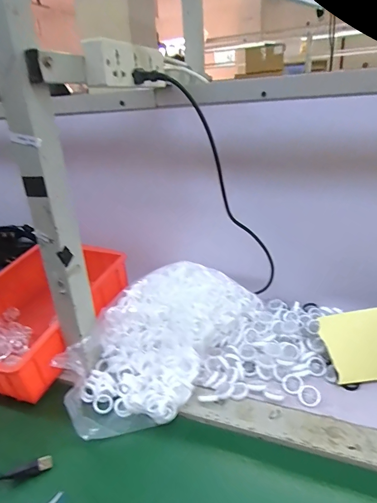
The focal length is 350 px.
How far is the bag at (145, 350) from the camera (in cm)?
53.3
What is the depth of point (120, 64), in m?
0.437
